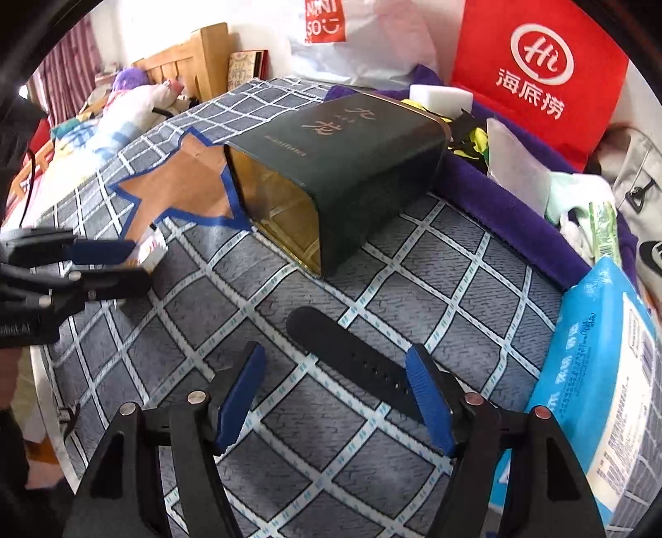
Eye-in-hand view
For the dark green tin at pixel 352,165 and the black watch strap at pixel 352,355, whose distance to the camera is larger? -> black watch strap
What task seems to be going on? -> The gripper seems to be about to pick up a black strap.
camera to the surface at 521,247 distance pls
Give it in m. Digits only. -> 0.150
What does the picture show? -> A gripper reaches towards a black strap on a cluttered, patterned cloth, with a dark tin, a brown star shape, bags and a blue packet around it.
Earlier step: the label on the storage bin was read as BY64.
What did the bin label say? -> BY64
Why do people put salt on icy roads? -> To help melt the ice
Which of the surface at 225,111 and the surface at 448,103 is at the greater distance from the camera? -> surface at 225,111
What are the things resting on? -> A grey checked cloth
